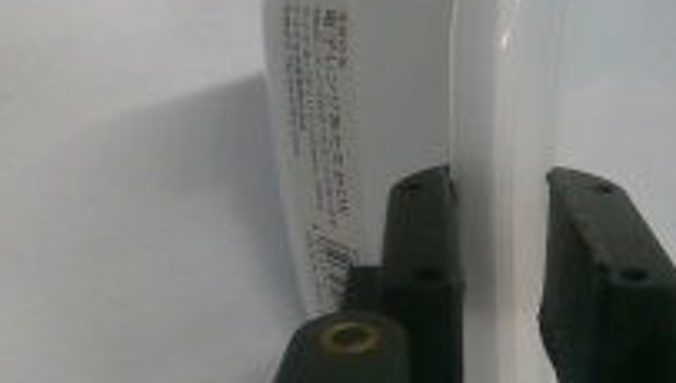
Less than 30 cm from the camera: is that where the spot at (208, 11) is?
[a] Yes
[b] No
a
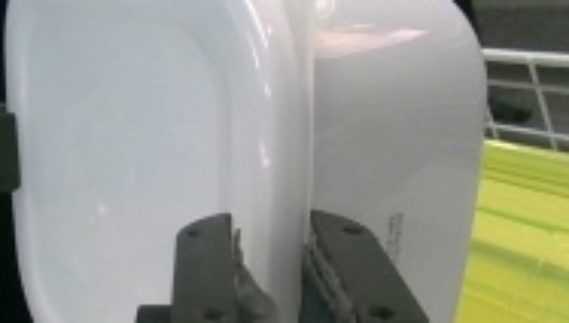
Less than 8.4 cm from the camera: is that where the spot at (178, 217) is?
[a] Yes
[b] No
b
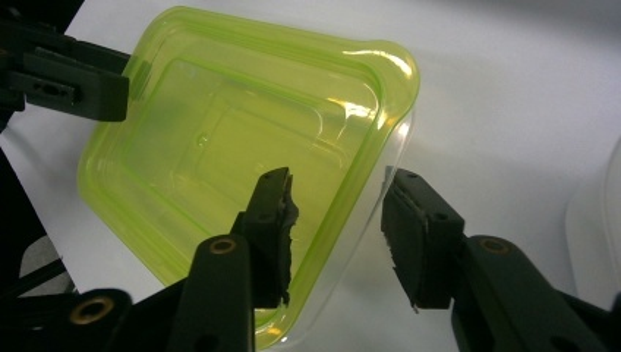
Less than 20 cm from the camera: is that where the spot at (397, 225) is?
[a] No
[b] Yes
b
